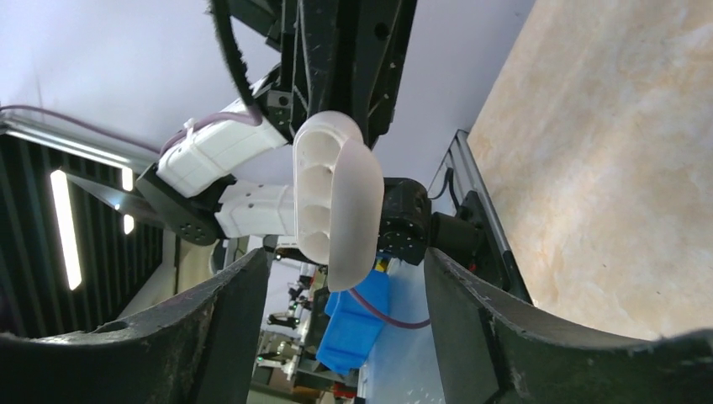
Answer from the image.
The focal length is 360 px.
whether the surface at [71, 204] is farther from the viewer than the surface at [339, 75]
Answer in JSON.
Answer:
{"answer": true}
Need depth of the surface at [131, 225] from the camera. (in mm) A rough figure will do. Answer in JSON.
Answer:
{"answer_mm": 3730}
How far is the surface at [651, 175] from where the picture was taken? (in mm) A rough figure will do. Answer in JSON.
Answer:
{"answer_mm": 245}
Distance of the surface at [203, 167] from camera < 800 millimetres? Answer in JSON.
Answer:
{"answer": true}
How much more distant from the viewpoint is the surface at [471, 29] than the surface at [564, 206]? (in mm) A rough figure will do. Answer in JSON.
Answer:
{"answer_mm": 281}
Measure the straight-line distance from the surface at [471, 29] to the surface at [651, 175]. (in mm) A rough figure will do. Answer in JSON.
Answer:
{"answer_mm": 454}
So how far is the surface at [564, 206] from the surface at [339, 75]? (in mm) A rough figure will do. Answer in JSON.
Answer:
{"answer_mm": 257}
